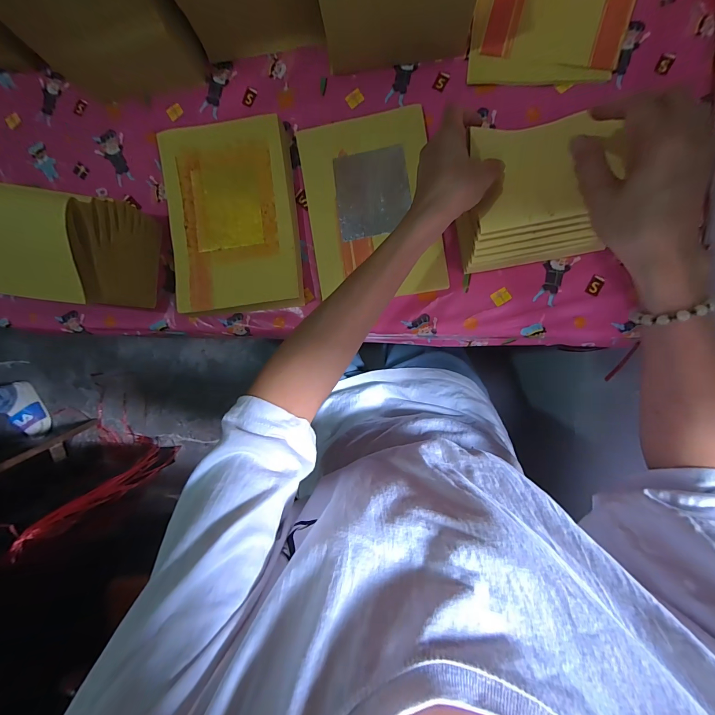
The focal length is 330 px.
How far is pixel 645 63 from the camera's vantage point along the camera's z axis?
37.7 cm

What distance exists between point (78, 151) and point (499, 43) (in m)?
0.560

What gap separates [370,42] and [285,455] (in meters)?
0.483

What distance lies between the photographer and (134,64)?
39.6 cm

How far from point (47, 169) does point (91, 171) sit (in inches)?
2.56

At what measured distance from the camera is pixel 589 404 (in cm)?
61.1

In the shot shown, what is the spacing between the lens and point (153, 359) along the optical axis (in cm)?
125.4

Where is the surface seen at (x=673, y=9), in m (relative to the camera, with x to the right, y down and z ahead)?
(0.358, -0.394, 0.371)

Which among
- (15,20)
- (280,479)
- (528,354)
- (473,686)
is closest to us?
(473,686)

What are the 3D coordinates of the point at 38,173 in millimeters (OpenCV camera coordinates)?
(-440, -254, 451)

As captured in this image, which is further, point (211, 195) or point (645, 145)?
point (211, 195)

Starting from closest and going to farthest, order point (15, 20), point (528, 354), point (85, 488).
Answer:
point (15, 20), point (528, 354), point (85, 488)

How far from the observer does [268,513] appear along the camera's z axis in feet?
0.750

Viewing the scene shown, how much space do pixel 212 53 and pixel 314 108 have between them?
0.502 feet

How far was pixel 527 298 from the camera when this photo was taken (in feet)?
1.316

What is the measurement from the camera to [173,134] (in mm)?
413

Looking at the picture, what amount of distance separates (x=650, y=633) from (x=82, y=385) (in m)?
1.642

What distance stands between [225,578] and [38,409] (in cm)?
159.8

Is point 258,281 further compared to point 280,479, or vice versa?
point 258,281

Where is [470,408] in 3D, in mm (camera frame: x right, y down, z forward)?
(188, 84, 544)

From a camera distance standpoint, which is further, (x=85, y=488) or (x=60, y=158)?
(x=85, y=488)

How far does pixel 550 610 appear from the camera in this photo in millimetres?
186

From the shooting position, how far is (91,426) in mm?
1257
